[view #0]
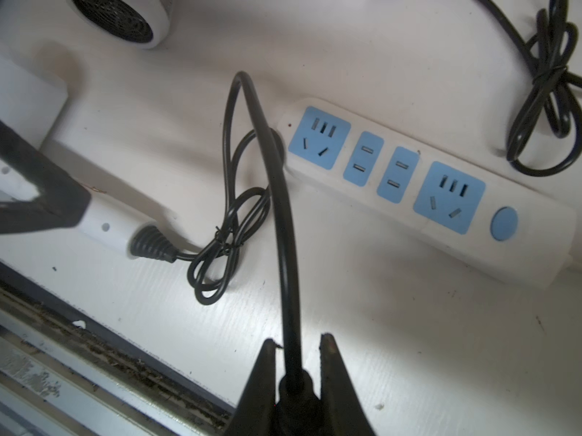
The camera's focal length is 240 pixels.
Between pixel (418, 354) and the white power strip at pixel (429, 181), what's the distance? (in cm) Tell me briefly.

Roughly 11.3 centimeters.

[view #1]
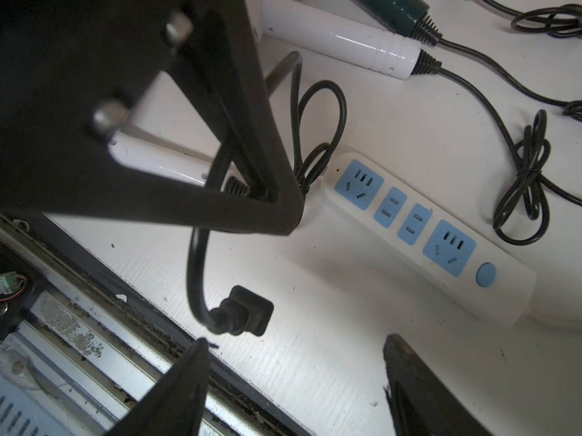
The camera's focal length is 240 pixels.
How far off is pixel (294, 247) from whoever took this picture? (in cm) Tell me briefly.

About 24.2 centimeters.

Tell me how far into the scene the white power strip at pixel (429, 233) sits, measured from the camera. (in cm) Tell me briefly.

Depth: 21.1 centimeters.

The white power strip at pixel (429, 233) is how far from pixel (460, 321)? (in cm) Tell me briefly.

Best guess: 8.3 centimeters.

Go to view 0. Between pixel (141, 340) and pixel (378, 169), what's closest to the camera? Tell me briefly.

Should be pixel (378, 169).

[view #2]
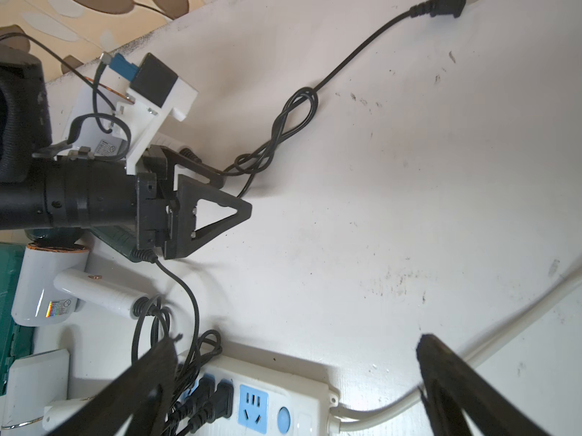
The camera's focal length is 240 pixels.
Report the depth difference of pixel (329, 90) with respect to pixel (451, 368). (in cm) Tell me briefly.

Approximately 20.3 centimeters.

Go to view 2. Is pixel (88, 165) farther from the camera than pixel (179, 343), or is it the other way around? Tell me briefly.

pixel (179, 343)

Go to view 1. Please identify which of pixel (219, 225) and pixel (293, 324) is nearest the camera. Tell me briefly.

It's pixel (219, 225).

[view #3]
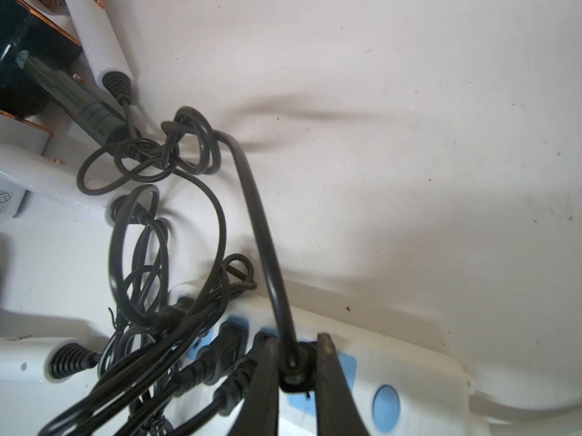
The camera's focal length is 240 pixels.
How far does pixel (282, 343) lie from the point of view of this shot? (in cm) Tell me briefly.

Depth: 8.6 centimeters.

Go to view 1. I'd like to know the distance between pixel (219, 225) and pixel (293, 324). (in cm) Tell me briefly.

18.7 centimeters or so.

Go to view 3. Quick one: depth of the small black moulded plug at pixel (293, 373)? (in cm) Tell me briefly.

Roughly 7.7 centimeters.

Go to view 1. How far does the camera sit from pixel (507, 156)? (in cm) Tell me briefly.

Around 25.2 centimeters.

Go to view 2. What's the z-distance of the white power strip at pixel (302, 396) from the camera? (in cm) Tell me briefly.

I'd say 22.3 centimeters.

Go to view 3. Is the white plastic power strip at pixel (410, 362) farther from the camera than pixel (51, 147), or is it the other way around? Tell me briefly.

Pixel (51, 147) is further.

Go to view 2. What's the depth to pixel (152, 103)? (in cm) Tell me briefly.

18.5 centimeters from the camera.

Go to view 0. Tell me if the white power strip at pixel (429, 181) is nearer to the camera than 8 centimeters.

No

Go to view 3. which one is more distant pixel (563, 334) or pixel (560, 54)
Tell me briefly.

Pixel (560, 54) is deeper.

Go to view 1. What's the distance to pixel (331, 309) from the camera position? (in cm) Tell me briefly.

About 23.0 centimeters.

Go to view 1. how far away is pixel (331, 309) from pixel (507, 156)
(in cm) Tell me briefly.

The distance is about 23.4 centimeters.

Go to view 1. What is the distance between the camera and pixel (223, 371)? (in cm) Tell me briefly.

Approximately 22.7 centimeters.

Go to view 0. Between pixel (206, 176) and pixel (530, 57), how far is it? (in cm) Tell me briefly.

Somewhere around 25.4 centimeters.

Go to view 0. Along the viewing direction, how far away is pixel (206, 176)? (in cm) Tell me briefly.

Around 20.5 centimeters.

